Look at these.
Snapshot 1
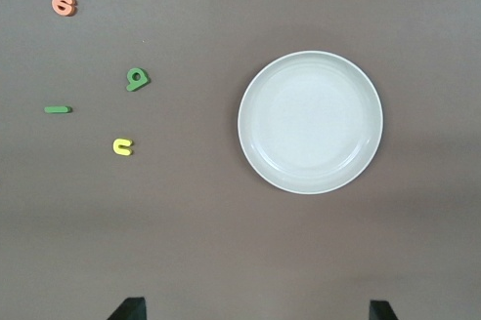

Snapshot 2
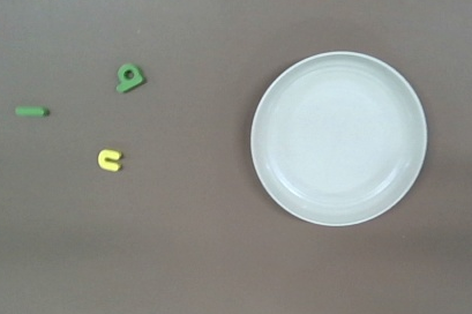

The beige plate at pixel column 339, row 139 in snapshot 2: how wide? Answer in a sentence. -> From the image, the width of the beige plate at pixel column 339, row 139 in snapshot 2 is estimated at 19.8 cm.
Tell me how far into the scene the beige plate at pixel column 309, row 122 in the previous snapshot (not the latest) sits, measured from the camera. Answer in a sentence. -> The beige plate at pixel column 309, row 122 in the previous snapshot (not the latest) lies at roughly 53.3 cm from the camera.
